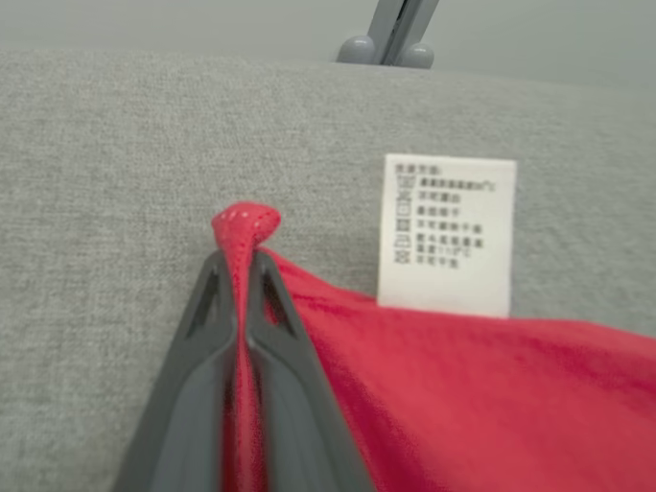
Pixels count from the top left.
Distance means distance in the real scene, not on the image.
### What's the spatial distance between the spot at (406, 91) and the spot at (145, 77)?
roughly 11.1 centimeters

### What's the spatial distance between the spot at (363, 38) and the spot at (65, 463)?
roughly 54.0 centimeters

### What's the spatial distance between the spot at (113, 37) and the spot at (360, 53)?
roughly 27.2 centimeters

### I want the depth gap: how far behind the spot at (406, 91) is the spot at (360, 53)?
roughly 32.7 centimeters

### Depth of the spot at (638, 174) from the viewer?
roughly 20.4 centimeters

